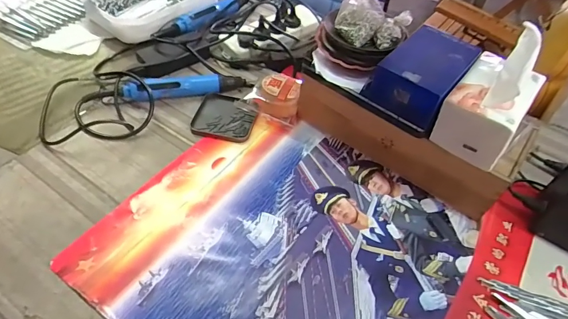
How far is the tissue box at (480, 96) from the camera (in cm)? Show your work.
Opposite edges: (533, 23), (458, 157)
Real span ≈ 19.6 cm
Span in pixels = sqrt((533 - 458)^2 + (157 - 23)^2) = 154 px
Focal length ≈ 390 px
Depth = focal length * real span / span in pixels = 390 * 19.6 / 154 = 49.6 cm
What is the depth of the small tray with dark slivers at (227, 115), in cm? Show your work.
Opposite edges: (195, 112), (254, 123)
Real span ≈ 10.4 cm
Span in pixels = sqrt((254 - 195)^2 + (123 - 112)^2) = 60 px
Depth = focal length * real span / span in pixels = 390 * 10.4 / 60 = 67.6 cm
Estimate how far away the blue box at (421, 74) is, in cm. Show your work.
Opposite edges: (447, 33), (394, 117)
Real span ≈ 13.6 cm
Span in pixels = sqrt((447 - 394)^2 + (117 - 33)^2) = 99 px
Depth = focal length * real span / span in pixels = 390 * 13.6 / 99 = 53.6 cm
